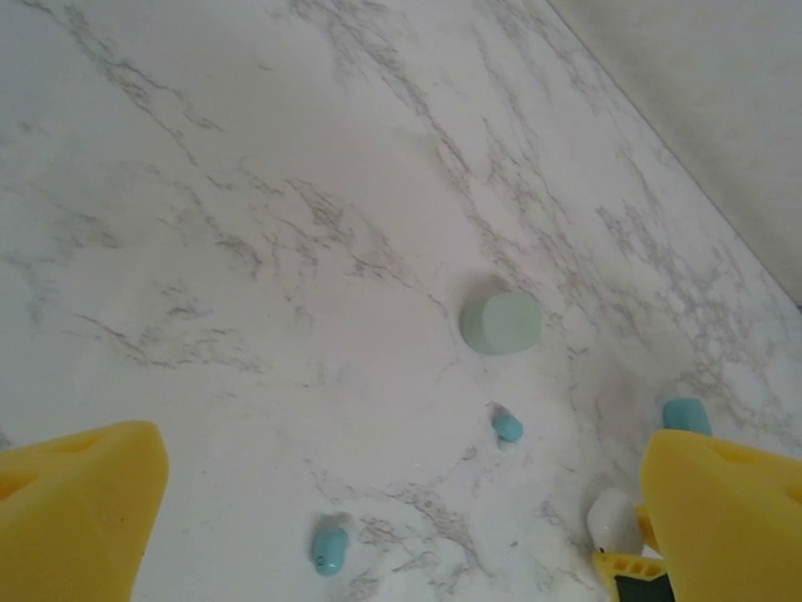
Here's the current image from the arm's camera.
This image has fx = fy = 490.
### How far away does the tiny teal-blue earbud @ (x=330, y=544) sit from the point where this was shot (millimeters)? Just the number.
241

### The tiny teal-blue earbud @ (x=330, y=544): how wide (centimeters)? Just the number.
1.6

